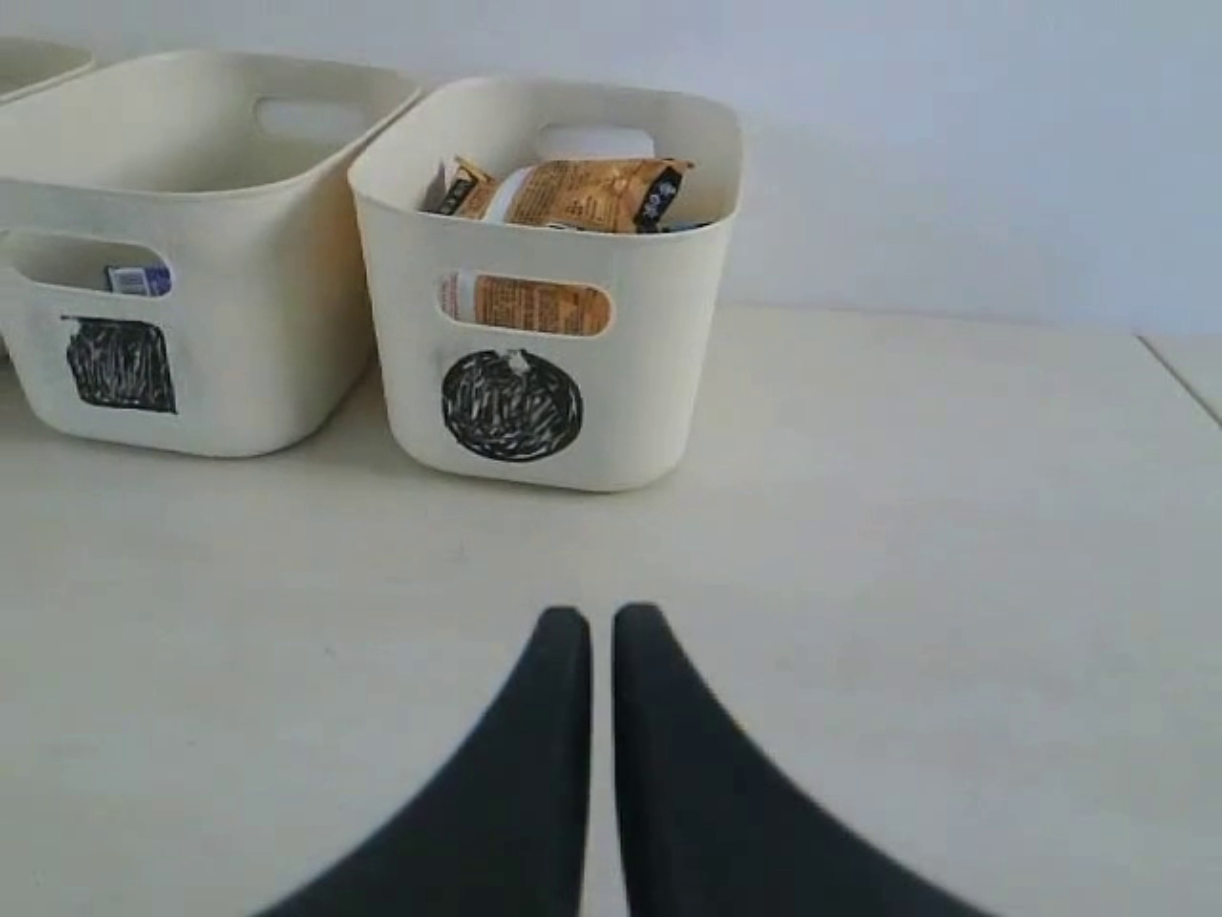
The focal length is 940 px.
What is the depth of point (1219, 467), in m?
0.531
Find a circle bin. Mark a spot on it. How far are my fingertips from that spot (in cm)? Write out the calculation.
Where the fingertips would meet: pixel (603, 668), depth: about 12.0 cm
Circle bin: pixel (596, 419), depth: about 44.2 cm
Forward = object depth - fingertip depth = 44.2 - 12.0 = 32.2 cm
Right of the fingertips: about -0.5 cm
Down from the fingertips: about -3.2 cm
Distance = sqrt(forward^2 + right^2 + down^2) = sqrt(32.2^2 + (-0.5)^2 + (-3.2)^2) = 32.4 cm
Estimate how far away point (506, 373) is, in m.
0.431
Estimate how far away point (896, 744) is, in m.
0.358
